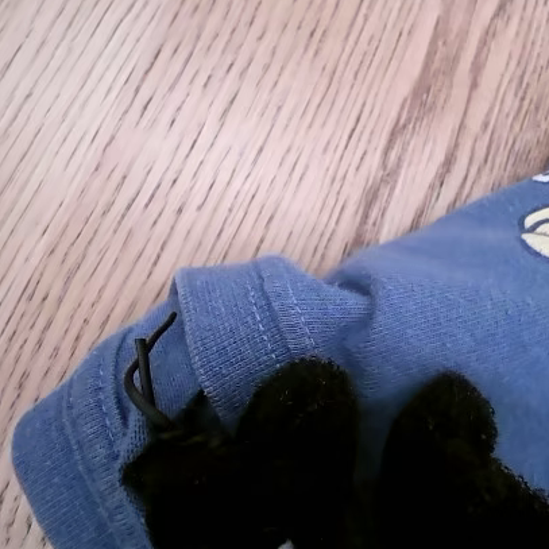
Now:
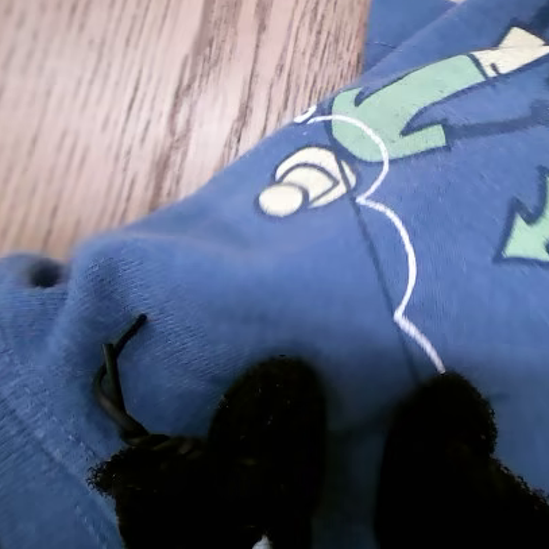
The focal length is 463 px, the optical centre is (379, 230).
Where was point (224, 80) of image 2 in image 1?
[436, 126]
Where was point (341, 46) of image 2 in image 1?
[541, 115]
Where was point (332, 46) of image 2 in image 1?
[532, 113]
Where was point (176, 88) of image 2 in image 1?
[392, 125]
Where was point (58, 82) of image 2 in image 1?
[289, 100]
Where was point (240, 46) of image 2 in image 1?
[453, 98]
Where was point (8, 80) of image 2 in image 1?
[244, 87]
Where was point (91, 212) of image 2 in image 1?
[301, 229]
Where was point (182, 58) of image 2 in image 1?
[402, 99]
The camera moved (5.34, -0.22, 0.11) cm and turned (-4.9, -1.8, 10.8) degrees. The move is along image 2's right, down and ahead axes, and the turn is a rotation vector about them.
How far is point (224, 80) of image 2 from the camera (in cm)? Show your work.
Same point in image 1: (436, 126)
Lens distortion: small
Corrected for the turn = (436, 126) rotated by (4.9, 1.8, -10.8) degrees = (427, 73)
Disparity in x = 427 - 224 = 203 px
Pixels from centre = 427 - 379 = 48 px
Depth = (focal length · move right - pixels from centre · move ahead) / disparity = (463 · 5.34 - 48 · 0.11) / 203 = (2472.42 - 5.28) / 203 = 2467.14 / 203 = 12.2 cm
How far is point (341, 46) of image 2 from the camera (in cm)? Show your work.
Same point in image 1: (541, 115)
Lens distortion: small
Corrected for the turn = (541, 115) rotated by (4.9, 1.8, -10.8) degrees = (533, 39)
Disparity in x = 533 - 341 = 192 px
Pixels from centre = 533 - 379 = 154 px
Depth = (focal length · move right - pixels from centre · move ahead) / disparity = (463 · 5.34 - 154 · 0.11) / 192 = (2472.42 - 16.94) / 192 = 2455.48 / 192 = 12.8 cm
